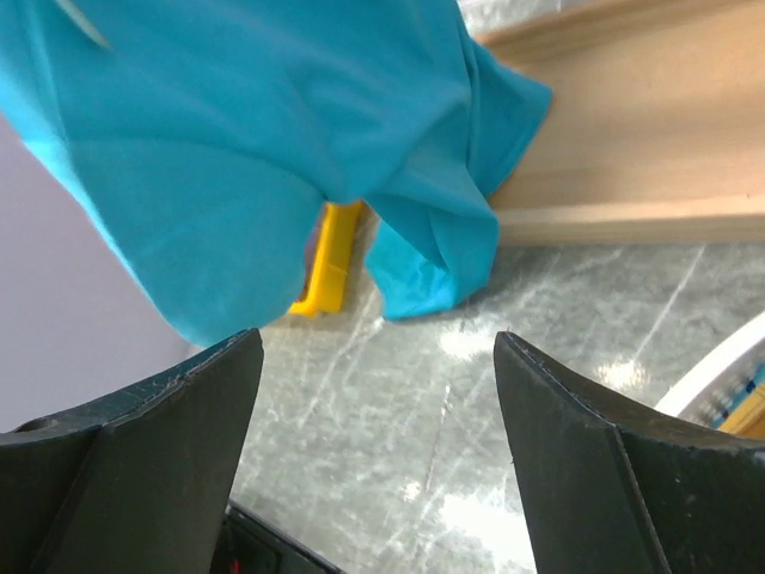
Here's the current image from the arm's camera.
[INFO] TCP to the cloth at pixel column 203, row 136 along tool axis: 0.13 meters.
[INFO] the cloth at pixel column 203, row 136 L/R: Left.
